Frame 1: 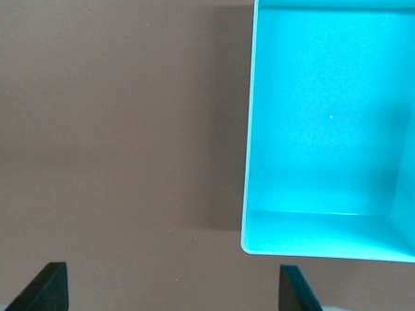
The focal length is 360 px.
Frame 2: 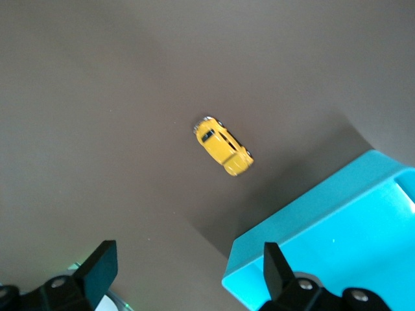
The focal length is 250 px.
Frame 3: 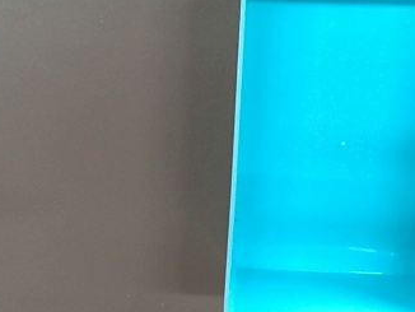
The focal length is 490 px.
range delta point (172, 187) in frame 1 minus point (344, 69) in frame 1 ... 73 mm
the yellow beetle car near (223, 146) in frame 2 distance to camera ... 405 mm
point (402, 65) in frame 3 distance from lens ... 517 mm
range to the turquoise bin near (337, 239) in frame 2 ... 457 mm
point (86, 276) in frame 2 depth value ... 113 mm
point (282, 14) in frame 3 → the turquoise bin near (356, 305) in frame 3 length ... 303 mm
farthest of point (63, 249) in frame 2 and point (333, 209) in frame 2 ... Point (63, 249) in frame 2
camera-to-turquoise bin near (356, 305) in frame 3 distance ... 510 mm
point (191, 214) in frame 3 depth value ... 557 mm
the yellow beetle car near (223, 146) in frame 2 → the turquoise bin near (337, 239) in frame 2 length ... 276 mm
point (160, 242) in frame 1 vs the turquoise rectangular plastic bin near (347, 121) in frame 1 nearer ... The turquoise rectangular plastic bin near (347, 121) in frame 1
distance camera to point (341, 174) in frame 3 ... 545 mm
